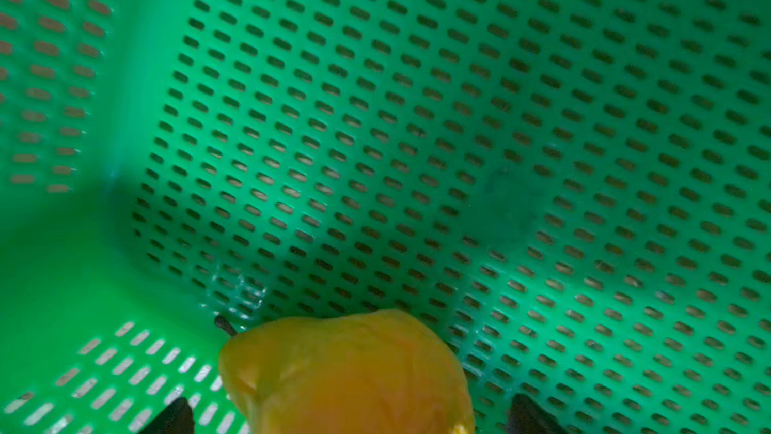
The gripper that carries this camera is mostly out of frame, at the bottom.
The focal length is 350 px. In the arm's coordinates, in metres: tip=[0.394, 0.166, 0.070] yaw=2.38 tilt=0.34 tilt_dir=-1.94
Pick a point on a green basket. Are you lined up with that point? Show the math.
Green basket: at (512, 127)
Going straight down, the gripper lands at: (354, 415)
Gap right in the picture ≈ 0.050 m
Gap up in the picture ≈ 0.077 m
Picture right, in the arm's axes = (cos(yaw), sin(yaw)) = (cos(2.38), sin(2.38)) = (-0.724, 0.690)
Picture up, in the arm's axes = (-sin(yaw), cos(yaw)) = (-0.690, -0.724)
Move = gap right × picture right + gap up × picture up = 0.050 × (-0.724, 0.690) + 0.077 × (-0.690, -0.724) = (-0.089, -0.021) m
Goal = tip + move = (0.394, 0.166) + (-0.089, -0.021) = (0.305, 0.145) m
Length of the move = √((-0.089)² + (-0.021)²) = 0.091 m
Lined up (within 0.02 m)? 0.091 ≥ 0.02, so no
